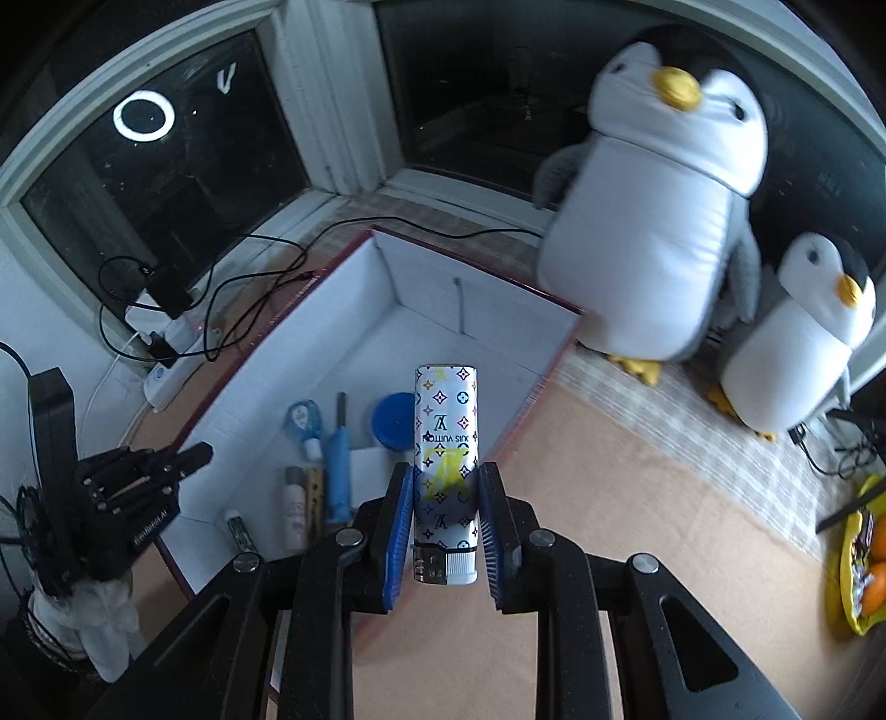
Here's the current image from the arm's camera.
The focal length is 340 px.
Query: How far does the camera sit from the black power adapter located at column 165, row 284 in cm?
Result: It's roughly 28.3 cm from the lens.
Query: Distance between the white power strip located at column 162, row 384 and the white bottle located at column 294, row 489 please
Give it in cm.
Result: Close to 24.6 cm.
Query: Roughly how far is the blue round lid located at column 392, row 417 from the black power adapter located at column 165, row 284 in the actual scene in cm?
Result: roughly 31.3 cm
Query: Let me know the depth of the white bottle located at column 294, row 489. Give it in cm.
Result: That's 25.5 cm.
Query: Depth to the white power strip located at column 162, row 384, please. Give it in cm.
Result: Around 31.3 cm.
